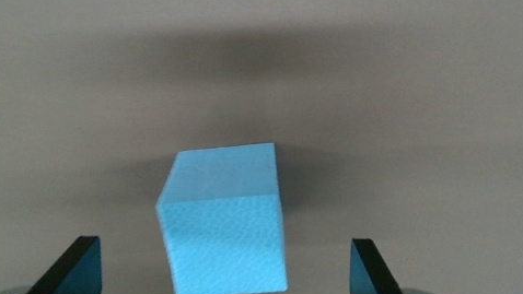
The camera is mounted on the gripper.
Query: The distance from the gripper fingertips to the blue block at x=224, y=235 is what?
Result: 3.6 cm
